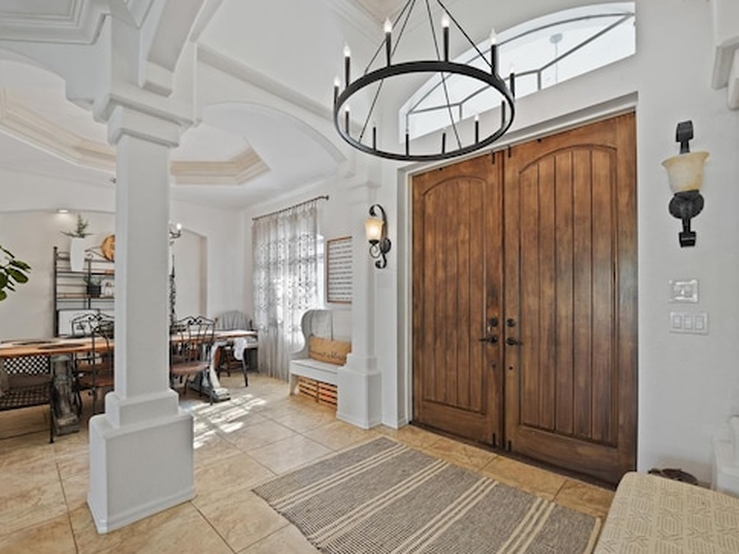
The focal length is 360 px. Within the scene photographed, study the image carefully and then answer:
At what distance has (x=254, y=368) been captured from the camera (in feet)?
20.3

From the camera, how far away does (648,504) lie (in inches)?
46.6

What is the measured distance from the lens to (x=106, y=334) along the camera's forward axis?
157 inches

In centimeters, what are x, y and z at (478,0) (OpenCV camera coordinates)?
(86, -210, 277)

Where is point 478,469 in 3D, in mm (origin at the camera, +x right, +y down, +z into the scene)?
(808, 1405, 2450)

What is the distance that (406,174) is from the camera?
3423 millimetres

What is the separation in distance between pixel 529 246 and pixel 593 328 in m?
0.72

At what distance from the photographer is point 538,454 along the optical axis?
2.46 meters

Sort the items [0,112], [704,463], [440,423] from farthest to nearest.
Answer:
[0,112], [440,423], [704,463]

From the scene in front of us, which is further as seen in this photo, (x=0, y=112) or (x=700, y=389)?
(x=0, y=112)

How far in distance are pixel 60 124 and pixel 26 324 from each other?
2.76 m

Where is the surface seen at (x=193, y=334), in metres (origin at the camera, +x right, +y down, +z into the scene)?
(-2.20, 0.76, 4.68)

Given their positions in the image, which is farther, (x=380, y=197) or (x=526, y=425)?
(x=380, y=197)

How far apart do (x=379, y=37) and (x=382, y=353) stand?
9.41ft

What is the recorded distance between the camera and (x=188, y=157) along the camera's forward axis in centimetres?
541

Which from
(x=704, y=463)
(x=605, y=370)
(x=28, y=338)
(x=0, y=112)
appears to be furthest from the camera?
(x=28, y=338)

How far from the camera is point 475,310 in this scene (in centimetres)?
288

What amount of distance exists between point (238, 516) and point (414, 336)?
1960 millimetres

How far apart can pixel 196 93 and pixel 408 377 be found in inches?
110

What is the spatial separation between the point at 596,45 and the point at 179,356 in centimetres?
494

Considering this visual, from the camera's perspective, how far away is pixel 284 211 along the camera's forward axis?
579 centimetres

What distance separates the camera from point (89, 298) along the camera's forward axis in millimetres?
5659
